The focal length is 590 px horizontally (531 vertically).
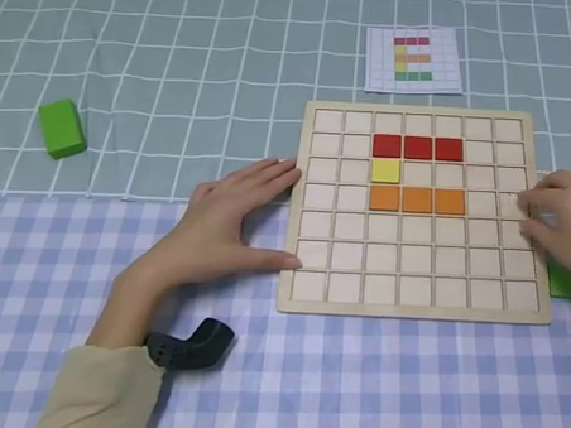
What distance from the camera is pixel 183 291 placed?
0.519 meters

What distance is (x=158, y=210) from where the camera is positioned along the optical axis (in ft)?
1.828

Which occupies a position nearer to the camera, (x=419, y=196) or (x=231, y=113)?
(x=419, y=196)

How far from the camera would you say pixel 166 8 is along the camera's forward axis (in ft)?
2.142

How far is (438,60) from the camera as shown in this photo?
0.586 meters

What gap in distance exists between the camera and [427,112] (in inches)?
22.06

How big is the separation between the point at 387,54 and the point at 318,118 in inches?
4.41

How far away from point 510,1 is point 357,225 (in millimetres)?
342

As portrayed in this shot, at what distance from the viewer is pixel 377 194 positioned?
0.531 m

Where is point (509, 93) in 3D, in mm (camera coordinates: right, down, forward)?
(225, -132, 562)

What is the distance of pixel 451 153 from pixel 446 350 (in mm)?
192

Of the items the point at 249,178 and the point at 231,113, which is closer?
the point at 249,178

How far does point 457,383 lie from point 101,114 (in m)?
0.422

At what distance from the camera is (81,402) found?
43.2cm

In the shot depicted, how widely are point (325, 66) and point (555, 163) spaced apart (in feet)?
0.836

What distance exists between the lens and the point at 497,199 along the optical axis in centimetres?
51.5

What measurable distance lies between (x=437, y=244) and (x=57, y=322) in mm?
313

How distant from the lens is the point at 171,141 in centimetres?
58.2

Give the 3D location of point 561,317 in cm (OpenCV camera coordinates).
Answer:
(22.3, 9.4, 47.3)

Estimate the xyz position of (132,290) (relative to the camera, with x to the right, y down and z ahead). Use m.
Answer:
(-0.108, 0.058, 0.471)
